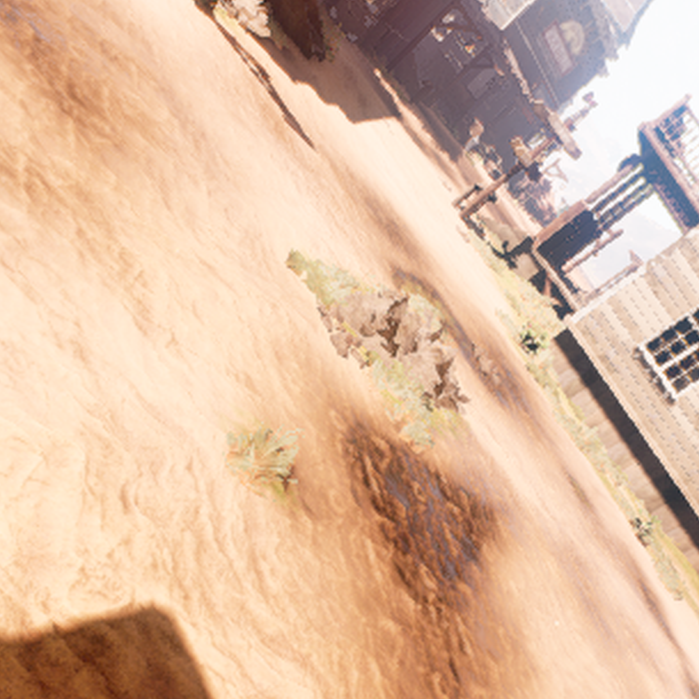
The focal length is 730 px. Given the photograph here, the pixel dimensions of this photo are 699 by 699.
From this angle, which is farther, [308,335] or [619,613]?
[619,613]

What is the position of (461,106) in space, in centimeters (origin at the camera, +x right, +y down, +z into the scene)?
(505, -1025, 3487)

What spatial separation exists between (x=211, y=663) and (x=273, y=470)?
1.34m

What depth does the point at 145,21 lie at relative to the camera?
8.53 m

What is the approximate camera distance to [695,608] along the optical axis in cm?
1352

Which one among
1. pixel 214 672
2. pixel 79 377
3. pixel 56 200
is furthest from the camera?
pixel 56 200

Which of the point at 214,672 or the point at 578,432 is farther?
the point at 578,432

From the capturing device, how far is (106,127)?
19.5 ft

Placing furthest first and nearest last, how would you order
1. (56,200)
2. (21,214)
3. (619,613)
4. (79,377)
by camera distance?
1. (619,613)
2. (56,200)
3. (21,214)
4. (79,377)

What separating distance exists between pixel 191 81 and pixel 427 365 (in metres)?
3.92

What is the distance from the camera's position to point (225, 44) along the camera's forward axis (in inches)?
422

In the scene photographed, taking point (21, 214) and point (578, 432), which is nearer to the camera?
point (21, 214)

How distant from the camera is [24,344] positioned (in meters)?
3.54

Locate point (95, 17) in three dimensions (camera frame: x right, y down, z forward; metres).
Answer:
(-2.24, -2.84, 7.39)

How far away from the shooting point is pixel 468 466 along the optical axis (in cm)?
752

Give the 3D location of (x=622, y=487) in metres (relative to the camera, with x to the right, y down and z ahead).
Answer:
(5.86, 2.97, 15.19)

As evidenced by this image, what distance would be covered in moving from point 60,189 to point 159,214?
99 centimetres

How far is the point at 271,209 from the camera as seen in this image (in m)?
7.95

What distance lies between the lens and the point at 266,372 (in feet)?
17.4

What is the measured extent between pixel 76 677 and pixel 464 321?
10.4 m

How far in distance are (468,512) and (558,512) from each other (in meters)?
3.50

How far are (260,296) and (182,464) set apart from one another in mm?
2448

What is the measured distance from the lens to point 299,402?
542 centimetres
